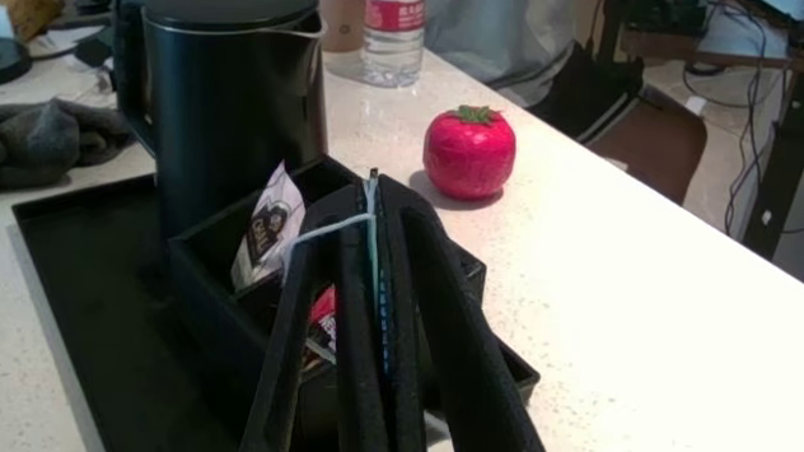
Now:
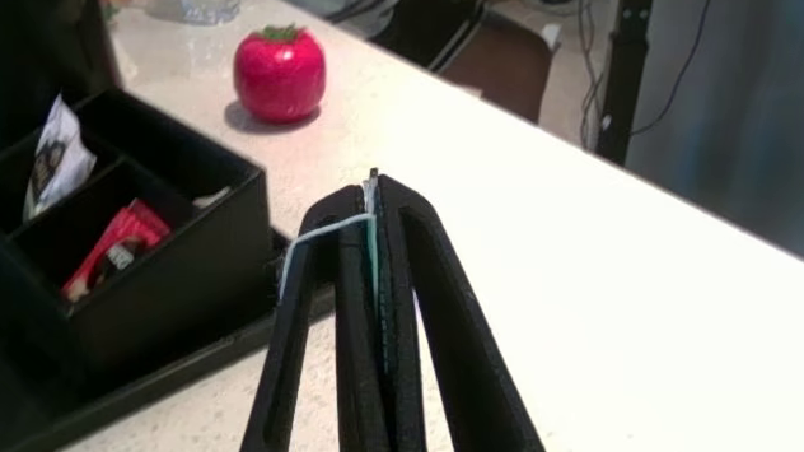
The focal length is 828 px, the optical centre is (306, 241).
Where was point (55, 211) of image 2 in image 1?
[275, 277]
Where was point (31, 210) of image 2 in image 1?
[246, 270]
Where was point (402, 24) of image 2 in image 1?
[559, 94]
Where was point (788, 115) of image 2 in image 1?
out of view
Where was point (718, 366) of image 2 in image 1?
out of view
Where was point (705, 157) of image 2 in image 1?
out of view
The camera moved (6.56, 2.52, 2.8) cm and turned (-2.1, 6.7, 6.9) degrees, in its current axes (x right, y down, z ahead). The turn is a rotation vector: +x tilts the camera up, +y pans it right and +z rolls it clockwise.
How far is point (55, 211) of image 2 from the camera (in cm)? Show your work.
Match in image 1: (275, 277)
Lens distortion: small
Corrected for the turn = (275, 277) rotated by (2.1, -6.7, -6.9) degrees = (180, 256)
Disparity in x = 180 - 55 = 125 px
Pixels from centre = 180 - 306 = -126 px
Depth = (focal length × move right - pixels from centre × move ahead) / disparity = (828 × 6.56 - (-126) × 2.8) / 125 = (5431.68 - (-352.8)) / 125 = 5784.48 / 125 = 46.3 cm
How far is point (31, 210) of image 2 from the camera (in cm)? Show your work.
Match in image 1: (246, 270)
Lens distortion: small
Corrected for the turn = (246, 270) rotated by (2.1, -6.7, -6.9) degrees = (150, 253)
Disparity in x = 150 - 31 = 119 px
Pixels from centre = 150 - 306 = -156 px
Depth = (focal length × move right - pixels from centre × move ahead) / disparity = (828 × 6.56 - (-156) × 2.8) / 119 = (5431.68 - (-436.8)) / 119 = 5868.48 / 119 = 49.3 cm
